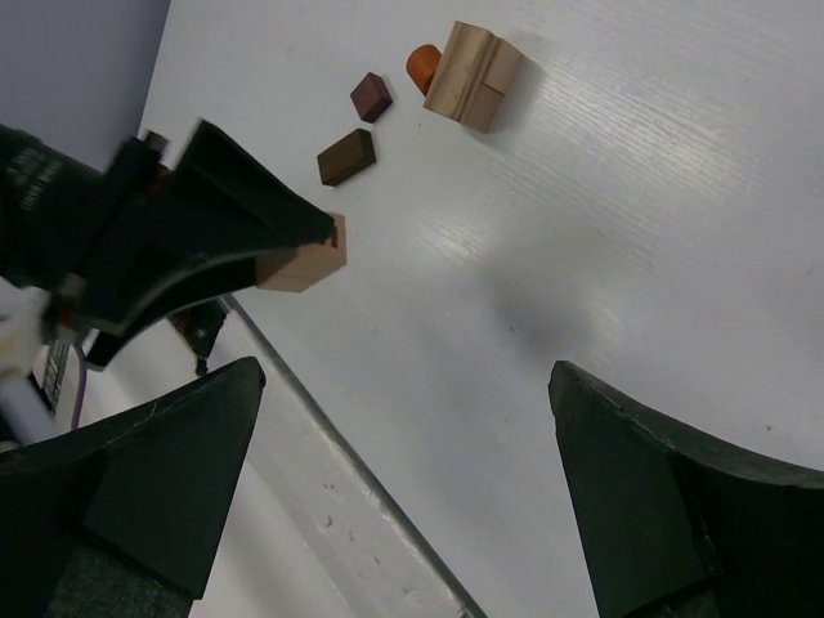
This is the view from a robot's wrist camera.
Query: Is the tan block at pixel (473, 58) leftwards compared to the claw?
Result: No
Query: Find the distance between the tan block at pixel (473, 58) and the camera. (Unit: centimetres)
Result: About 33.0 cm
